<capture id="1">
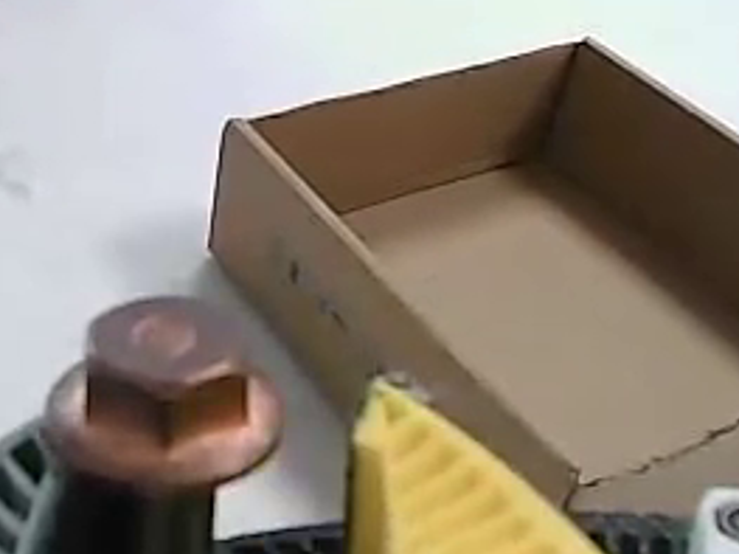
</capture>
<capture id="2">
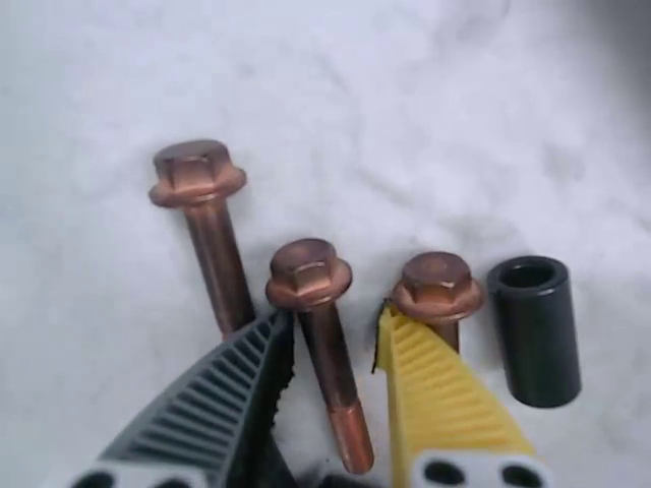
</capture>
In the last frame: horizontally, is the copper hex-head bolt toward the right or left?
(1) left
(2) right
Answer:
(2)
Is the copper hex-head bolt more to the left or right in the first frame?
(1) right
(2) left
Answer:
(2)
